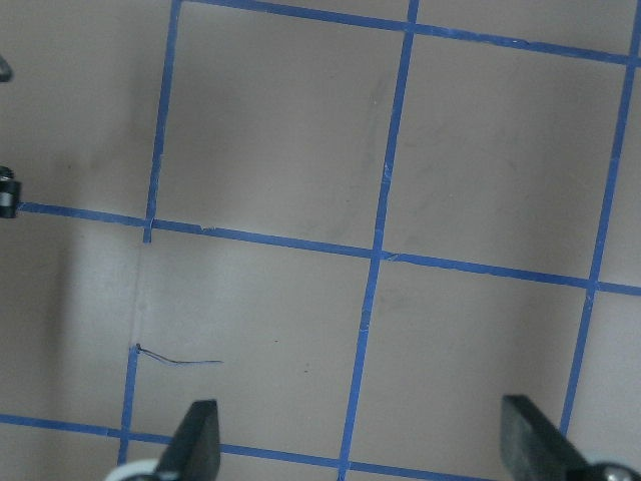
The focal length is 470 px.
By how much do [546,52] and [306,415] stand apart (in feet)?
1.531

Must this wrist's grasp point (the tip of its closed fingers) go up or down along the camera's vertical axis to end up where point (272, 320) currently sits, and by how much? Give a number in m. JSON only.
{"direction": "down", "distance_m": 0.029}

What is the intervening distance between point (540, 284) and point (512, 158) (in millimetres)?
139

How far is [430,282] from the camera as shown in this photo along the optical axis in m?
0.507

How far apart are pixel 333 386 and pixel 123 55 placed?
418 millimetres

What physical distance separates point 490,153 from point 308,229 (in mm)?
210

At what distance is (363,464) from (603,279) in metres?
0.335

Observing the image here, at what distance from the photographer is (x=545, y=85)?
49.1cm

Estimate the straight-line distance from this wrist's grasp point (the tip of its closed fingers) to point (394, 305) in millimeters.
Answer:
355

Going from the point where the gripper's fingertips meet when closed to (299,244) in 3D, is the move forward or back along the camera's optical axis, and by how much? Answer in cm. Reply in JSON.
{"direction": "forward", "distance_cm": 34.3}

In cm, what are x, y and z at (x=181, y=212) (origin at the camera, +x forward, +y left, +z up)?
(50.0, 15.1, 3.0)

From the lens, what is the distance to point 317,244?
503 mm

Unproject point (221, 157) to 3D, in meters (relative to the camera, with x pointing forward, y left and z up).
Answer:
(0.496, 0.107, 0.088)

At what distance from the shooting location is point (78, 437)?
0.518m

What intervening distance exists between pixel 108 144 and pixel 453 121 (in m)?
0.366

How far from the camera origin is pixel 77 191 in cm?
49.8

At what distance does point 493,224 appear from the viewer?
0.502 m

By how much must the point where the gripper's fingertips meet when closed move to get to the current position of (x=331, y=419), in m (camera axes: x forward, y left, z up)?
(0.358, 0.002, -0.141)

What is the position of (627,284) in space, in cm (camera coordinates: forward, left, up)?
(50.7, -33.3, -4.8)

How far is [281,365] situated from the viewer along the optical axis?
1.684 ft

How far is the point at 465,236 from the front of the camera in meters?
0.503

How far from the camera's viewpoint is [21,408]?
0.516 metres
